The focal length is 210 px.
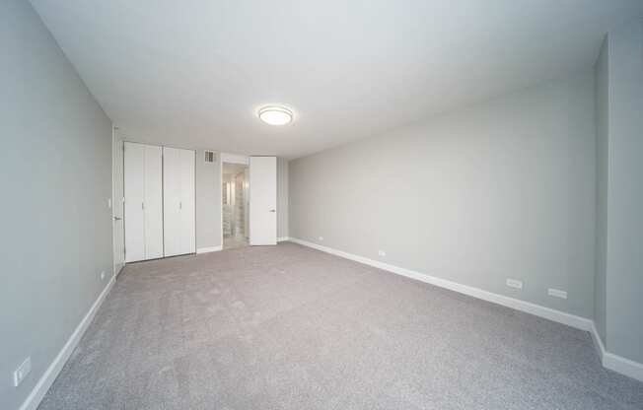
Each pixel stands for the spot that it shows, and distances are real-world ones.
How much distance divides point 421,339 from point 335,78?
107 inches

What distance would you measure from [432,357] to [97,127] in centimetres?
448

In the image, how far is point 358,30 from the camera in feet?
5.24

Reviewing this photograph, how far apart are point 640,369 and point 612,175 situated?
56.0 inches

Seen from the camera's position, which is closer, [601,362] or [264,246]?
[601,362]

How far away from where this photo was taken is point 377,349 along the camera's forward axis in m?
1.84

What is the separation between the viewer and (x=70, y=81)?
1957 millimetres

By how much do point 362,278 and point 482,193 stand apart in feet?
7.02

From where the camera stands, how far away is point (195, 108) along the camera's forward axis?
2.88 metres

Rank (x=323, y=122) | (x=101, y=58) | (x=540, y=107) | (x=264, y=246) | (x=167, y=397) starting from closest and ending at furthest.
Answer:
(x=167, y=397) → (x=101, y=58) → (x=540, y=107) → (x=323, y=122) → (x=264, y=246)

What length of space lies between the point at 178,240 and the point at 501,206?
20.1 feet

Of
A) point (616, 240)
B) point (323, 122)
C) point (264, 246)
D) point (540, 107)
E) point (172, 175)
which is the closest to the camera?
point (616, 240)

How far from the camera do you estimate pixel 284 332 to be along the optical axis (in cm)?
206

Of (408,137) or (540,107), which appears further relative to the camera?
(408,137)

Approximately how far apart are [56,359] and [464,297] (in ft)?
13.5

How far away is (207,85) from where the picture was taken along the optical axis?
2.32 metres

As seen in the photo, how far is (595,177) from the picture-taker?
6.74 feet

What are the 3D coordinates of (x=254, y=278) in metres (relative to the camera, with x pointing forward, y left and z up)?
(3.54, 1.12, -1.24)

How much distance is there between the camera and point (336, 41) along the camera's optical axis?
5.61 ft

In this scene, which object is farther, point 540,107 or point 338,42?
point 540,107

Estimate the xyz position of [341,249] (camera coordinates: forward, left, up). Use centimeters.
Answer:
(497, -48, -106)

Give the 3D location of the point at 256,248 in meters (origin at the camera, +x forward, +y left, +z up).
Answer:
(5.67, 1.74, -1.18)

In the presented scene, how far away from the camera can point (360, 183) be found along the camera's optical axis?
14.6ft
